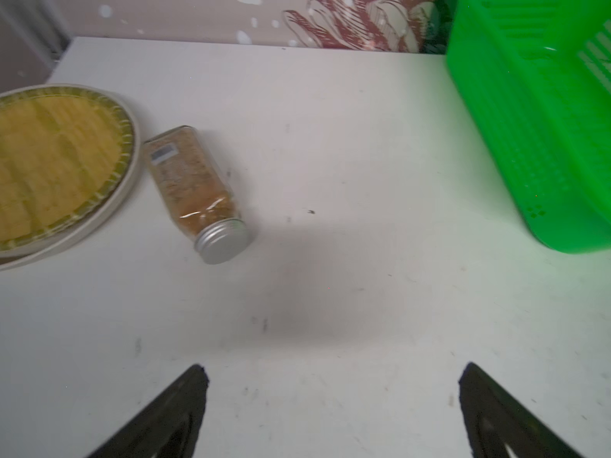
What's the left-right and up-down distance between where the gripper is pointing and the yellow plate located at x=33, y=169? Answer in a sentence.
28.7 cm left and 2.2 cm up should do it.
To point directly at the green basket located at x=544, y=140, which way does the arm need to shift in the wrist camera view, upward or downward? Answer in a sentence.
Go up.
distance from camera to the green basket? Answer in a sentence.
I'd say 22.3 cm.
